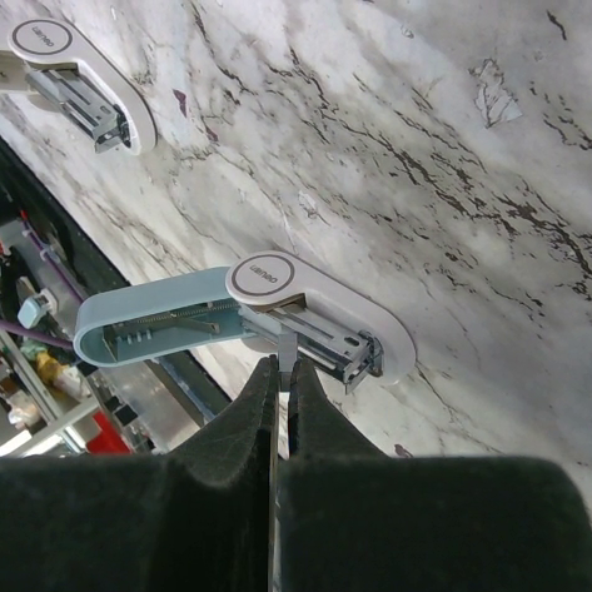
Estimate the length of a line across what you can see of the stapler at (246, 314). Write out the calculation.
True size: about 10.5 cm
Endpoints: (90, 298), (407, 332)
Apparent size = sqrt((407 - 90)^2 + (332 - 298)^2) = 319 px
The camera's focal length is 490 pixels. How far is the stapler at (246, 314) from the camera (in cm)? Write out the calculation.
Depth = focal length * true size / apparent size = 490 * 10.5 / 319 = 16.1 cm
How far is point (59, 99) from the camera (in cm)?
19.4
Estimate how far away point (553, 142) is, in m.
0.09
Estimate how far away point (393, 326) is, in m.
0.14
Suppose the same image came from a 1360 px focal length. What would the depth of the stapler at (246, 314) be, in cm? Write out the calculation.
Depth = focal length * true size / apparent size = 1360 * 10.5 / 319 = 44.8 cm
